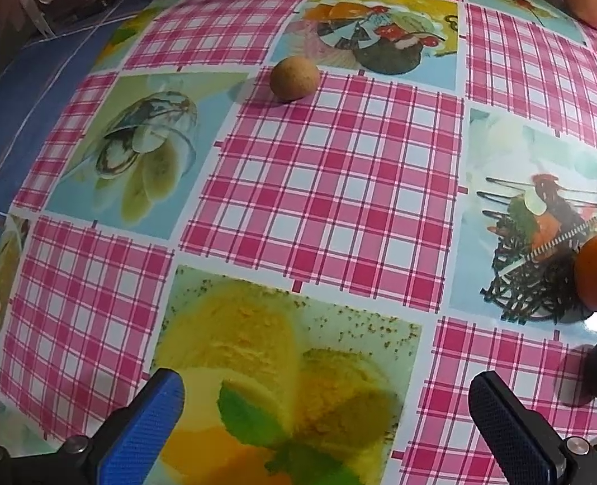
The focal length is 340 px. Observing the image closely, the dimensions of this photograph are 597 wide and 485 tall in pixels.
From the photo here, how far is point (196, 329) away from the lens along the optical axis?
5.75 inches

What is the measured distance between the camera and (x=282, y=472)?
12.0 cm

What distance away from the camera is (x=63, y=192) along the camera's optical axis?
0.618 feet

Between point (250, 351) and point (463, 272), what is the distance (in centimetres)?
10.0

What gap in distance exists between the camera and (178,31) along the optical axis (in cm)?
22.5

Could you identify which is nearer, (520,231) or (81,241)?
(520,231)

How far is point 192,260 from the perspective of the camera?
0.16 metres

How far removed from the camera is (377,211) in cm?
15.4

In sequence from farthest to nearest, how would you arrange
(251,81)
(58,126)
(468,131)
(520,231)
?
(58,126) > (251,81) > (468,131) > (520,231)

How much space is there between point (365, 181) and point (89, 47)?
0.31m

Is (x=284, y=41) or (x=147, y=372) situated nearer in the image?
(x=147, y=372)

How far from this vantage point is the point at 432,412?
0.12 m

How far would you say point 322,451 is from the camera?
4.79 inches

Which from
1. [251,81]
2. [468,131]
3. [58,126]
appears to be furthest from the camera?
[58,126]

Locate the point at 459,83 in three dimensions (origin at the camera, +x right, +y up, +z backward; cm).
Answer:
(9.3, 9.7, -17.3)

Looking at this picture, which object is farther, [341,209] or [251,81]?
[251,81]

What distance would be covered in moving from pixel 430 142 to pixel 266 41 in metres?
0.13

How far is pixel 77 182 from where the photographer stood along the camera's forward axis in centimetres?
18.8

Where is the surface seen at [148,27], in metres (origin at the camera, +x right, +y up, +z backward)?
(-0.134, 0.190, -0.238)

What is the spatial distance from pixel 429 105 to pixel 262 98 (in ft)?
0.31

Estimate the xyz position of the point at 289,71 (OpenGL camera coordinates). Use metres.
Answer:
(-0.006, 0.090, -0.164)

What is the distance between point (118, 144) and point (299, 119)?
118 mm

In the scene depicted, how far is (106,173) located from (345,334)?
0.17 meters
